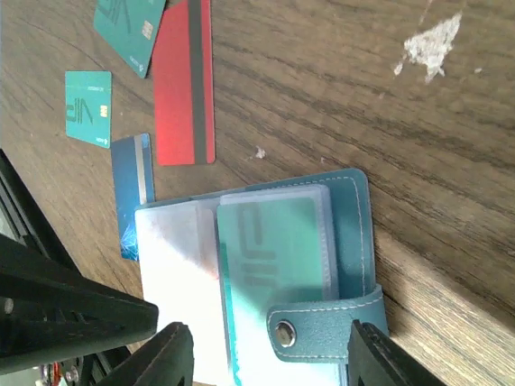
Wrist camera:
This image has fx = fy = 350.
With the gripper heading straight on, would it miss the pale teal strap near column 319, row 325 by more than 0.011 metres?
Yes.

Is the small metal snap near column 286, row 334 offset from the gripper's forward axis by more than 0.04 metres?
No.

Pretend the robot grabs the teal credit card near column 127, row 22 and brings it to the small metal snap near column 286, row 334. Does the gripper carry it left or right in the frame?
Right.

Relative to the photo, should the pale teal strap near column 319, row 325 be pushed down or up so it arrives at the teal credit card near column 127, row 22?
Up.

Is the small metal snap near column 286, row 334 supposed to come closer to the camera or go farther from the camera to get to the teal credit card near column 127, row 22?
Farther.

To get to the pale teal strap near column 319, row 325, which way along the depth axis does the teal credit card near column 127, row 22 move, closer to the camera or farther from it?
Closer.

